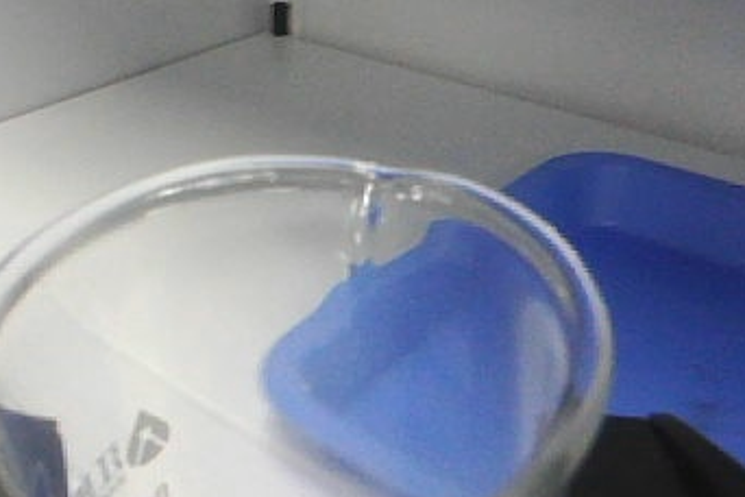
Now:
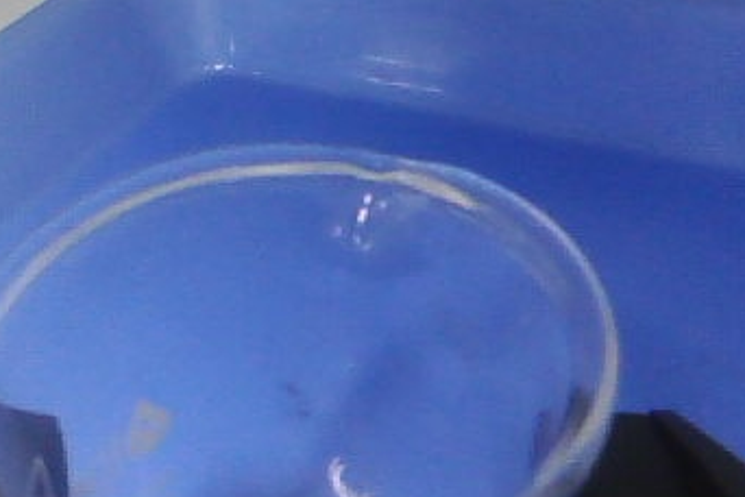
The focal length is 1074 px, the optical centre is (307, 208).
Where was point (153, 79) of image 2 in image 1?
[575, 221]
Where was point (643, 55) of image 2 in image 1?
out of view
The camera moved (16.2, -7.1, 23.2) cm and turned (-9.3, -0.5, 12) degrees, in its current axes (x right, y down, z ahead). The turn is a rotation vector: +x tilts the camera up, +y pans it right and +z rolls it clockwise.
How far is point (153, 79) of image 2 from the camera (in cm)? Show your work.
Same point in image 1: (575, 221)
Lens distortion: small
Corrected for the turn = (575, 221) rotated by (9.3, 0.5, -12) degrees = (568, -12)
Disparity in x = 568 - 153 = 415 px
Pixels from centre = 568 - 307 = 261 px
Depth = (focal length · move right - pixels from centre · move ahead) / disparity = (1074 · 16.2 - 261 · 23.2) / 415 = (17398.8 - 6055.2) / 415 = 11343.6 / 415 = 27.3 cm
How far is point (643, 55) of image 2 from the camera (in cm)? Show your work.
Same point in image 1: out of view, so can't triangulate
Depth ≈ 22.5 cm
